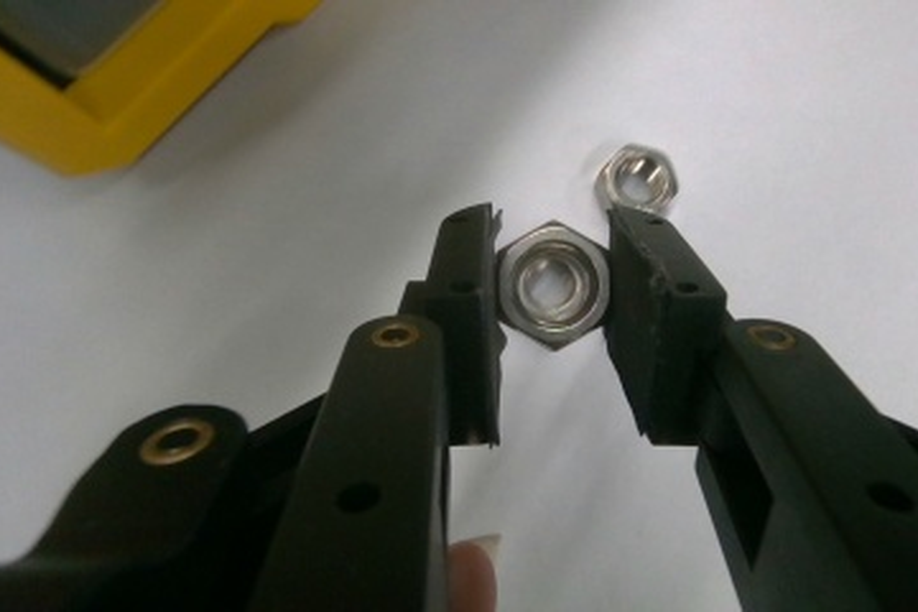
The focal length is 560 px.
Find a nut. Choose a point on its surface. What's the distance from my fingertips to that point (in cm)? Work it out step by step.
Where the fingertips would meet: pixel (544, 282), depth ≈ 10.8 cm
Nut: pixel (633, 182), depth ≈ 16.8 cm
Forward = object depth - fingertip depth = 16.8 - 10.8 = 6.0 cm
Right of the fingertips ≈ 3.0 cm
Down from the fingertips ≈ -3.3 cm
Total distance = √(forward² + right² + down²) = √(6.0² + 3.0² + (-3.3)²) = 7.5 cm
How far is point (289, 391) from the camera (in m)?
0.15
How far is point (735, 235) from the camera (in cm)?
17.2
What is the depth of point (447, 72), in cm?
17.5
